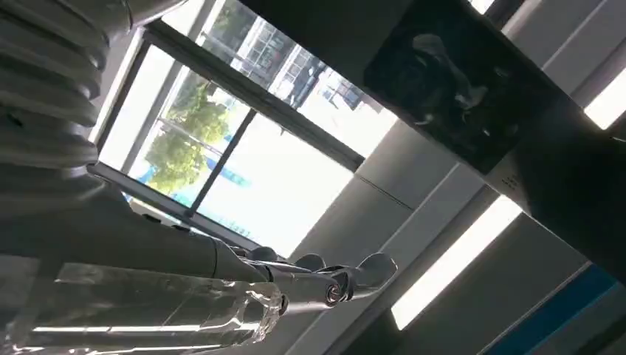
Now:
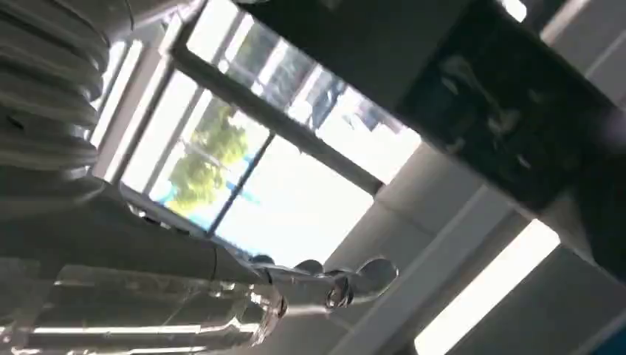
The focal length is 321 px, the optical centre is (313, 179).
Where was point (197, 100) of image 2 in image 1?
[174, 77]
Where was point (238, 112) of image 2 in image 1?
[217, 88]
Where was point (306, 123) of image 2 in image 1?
[287, 101]
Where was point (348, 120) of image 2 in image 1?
[330, 98]
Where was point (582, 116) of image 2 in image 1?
[523, 88]
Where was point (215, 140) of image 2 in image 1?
[194, 118]
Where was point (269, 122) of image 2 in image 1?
[249, 99]
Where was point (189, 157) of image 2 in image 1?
[167, 135]
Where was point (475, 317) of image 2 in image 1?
[446, 283]
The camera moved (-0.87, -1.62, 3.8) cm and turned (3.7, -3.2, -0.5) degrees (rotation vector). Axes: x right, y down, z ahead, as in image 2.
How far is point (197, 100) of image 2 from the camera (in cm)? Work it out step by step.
Same point in image 1: (174, 77)
Lens distortion: small
Without the rotation = (174, 77) rotated by (-3.7, 3.2, 0.5) degrees = (198, 100)
Parallax in x = 198 - 197 = 1 px, too small to triangulate
Depth ≈ 235.4 cm
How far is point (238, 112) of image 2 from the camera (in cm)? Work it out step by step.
Same point in image 1: (217, 88)
Lens distortion: small
Without the rotation = (217, 88) rotated by (-3.7, 3.2, 0.5) degrees = (238, 110)
Parallax in y = 110 - 112 = -2 px, too small to triangulate
Depth ≈ 238.6 cm
